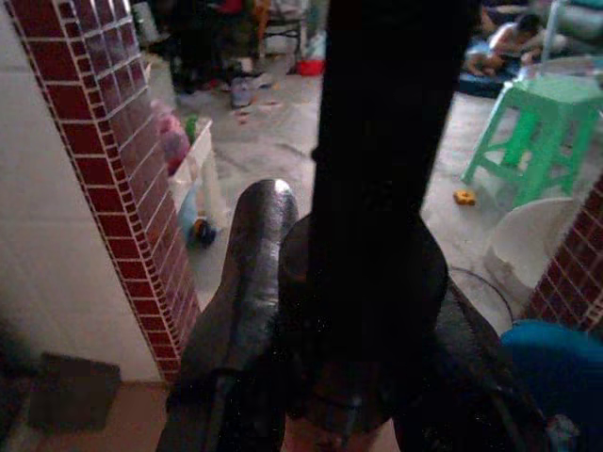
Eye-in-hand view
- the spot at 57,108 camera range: 48.7 centimetres
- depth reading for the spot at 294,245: 6.6 centimetres
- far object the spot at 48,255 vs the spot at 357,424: the spot at 48,255
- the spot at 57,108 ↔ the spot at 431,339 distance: 56.5 centimetres
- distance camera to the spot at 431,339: 6.4 centimetres
